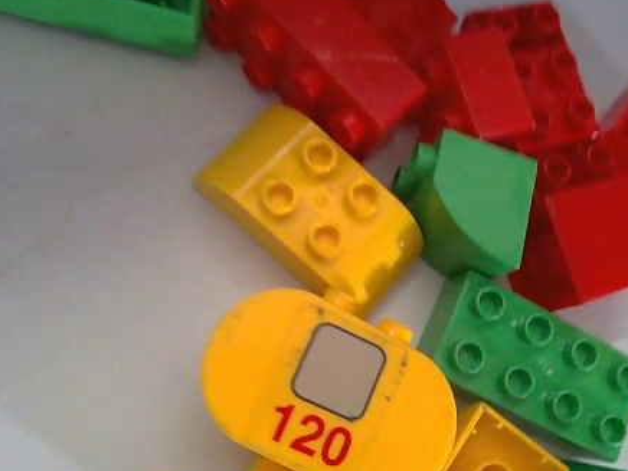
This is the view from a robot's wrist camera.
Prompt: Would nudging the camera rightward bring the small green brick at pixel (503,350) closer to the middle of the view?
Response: yes

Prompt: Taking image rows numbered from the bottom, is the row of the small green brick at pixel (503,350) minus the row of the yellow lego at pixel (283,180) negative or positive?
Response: negative

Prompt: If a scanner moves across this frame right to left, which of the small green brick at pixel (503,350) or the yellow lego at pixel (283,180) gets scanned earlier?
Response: the small green brick

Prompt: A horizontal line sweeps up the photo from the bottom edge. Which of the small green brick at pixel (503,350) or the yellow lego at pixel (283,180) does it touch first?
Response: the small green brick

